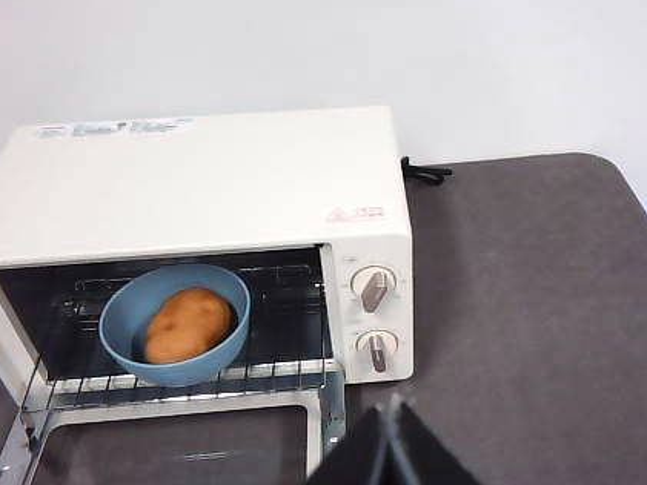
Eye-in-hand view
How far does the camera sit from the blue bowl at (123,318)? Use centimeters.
59.1
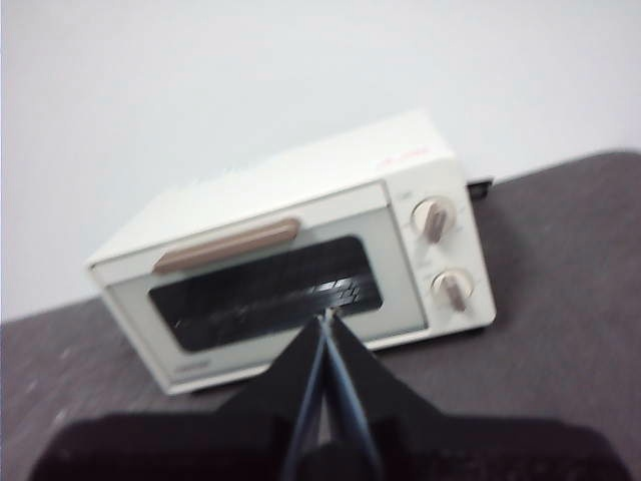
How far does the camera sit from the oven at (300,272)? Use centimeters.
42.8
